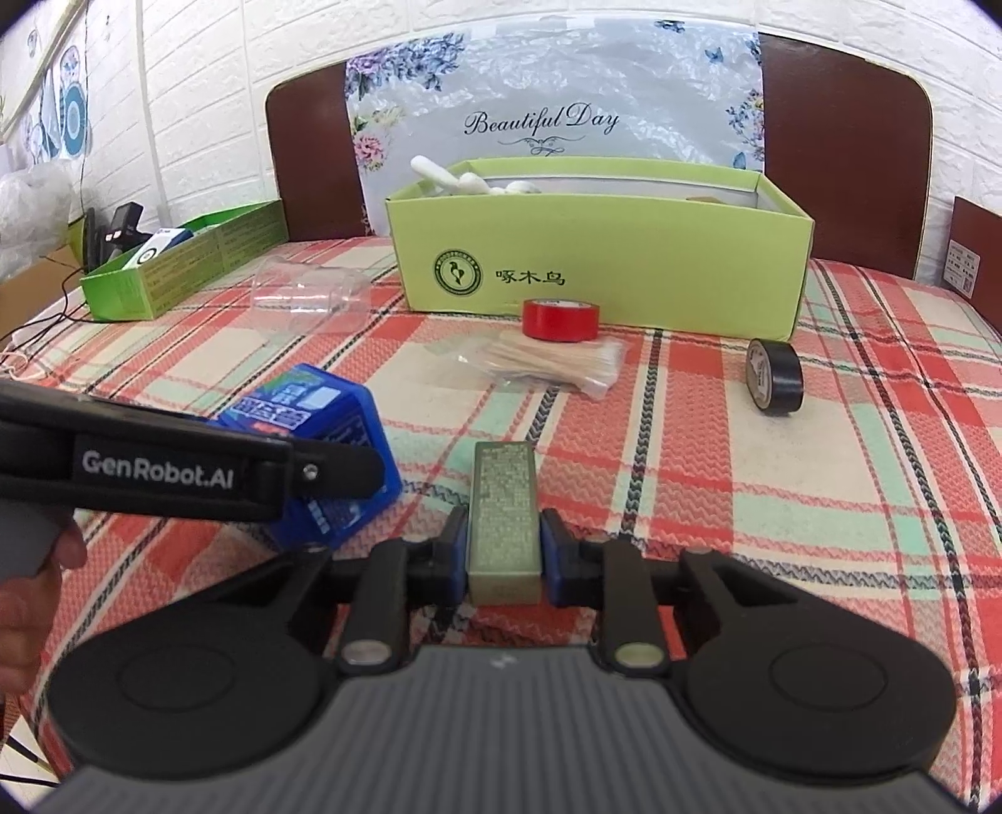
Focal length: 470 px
Shifting my gaze from the black tape roll at column 774, row 377 to the red tape roll at column 551, row 320 in this shot, do my eyes move left or right?
Answer:
left
After trading the spots of the black tape roll at column 774, row 377 and the red tape roll at column 551, row 320, which way would the red tape roll at column 551, row 320 have moved in the picture, right or left?
Answer:
right
